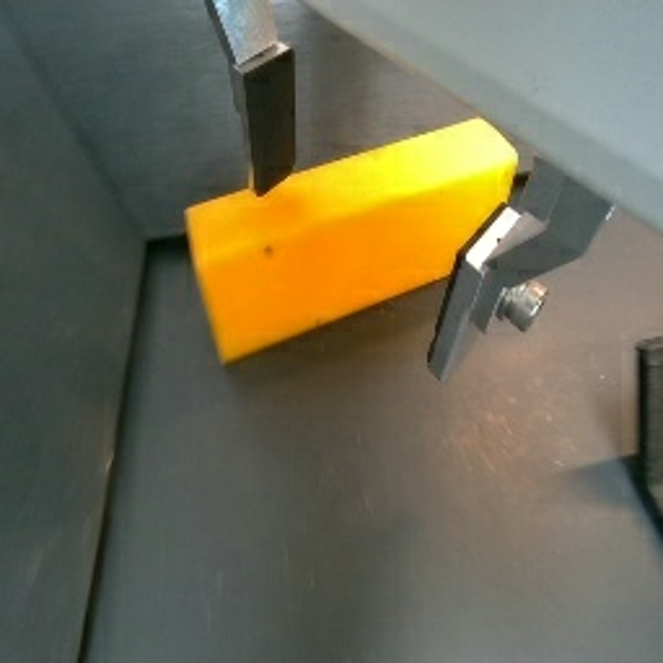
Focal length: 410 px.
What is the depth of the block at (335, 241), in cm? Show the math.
True size ≈ 15.0 cm
Endpoints: (200, 287), (512, 183)
Apparent size = sqrt((512 - 200)^2 + (287 - 183)^2) = 329 px
Distance from the camera = focal length * true size / apparent size = 410 * 15.0 / 329 = 18.7 cm
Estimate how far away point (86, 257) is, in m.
0.193
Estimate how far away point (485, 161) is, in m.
0.185
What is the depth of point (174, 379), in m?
0.191
